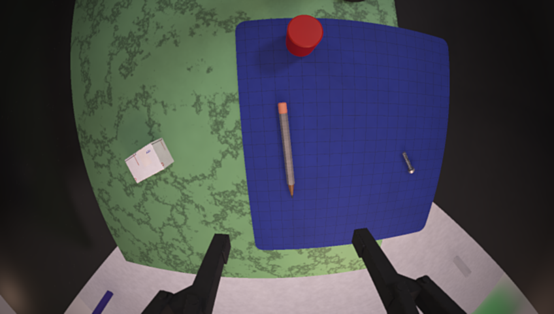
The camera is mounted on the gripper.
The actual distance between the bolt at (409,167) and the box at (149,160) is close to 39.6 cm.
The actual distance between the pencil at (286,146) and the cylinder at (303,34) is close to 14.1 cm.
The actual distance between pixel (439,229) and pixel (406,248) is close to 35.7 cm.
The actual distance between pixel (114,224) and pixel (251,19) is close to 48.5 cm.
The actual distance between pixel (384,143) and pixel (493,130) is close to 36.6 cm.
Depth comparison of the cylinder at (303,34) and the box at (149,160): the farther is the box.
The depth of the pencil at (286,146) is 27.1 cm.
